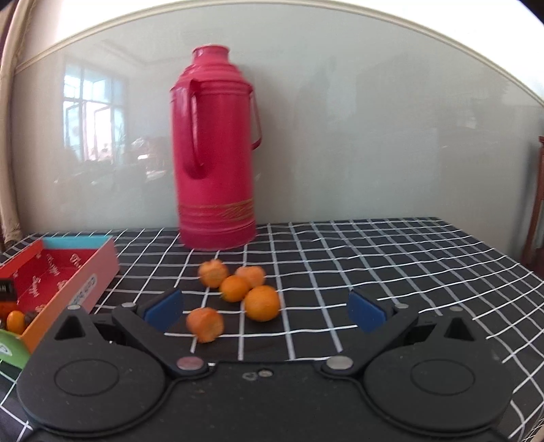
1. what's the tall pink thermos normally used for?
keeping drinks hot or cold
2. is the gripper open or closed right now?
The gripper is open.
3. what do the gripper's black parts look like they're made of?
They look like they're made of plastic.
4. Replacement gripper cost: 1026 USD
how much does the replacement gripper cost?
The replacement gripper costs 1026 USD.
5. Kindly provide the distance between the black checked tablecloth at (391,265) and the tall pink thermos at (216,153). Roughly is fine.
about 0.32 m
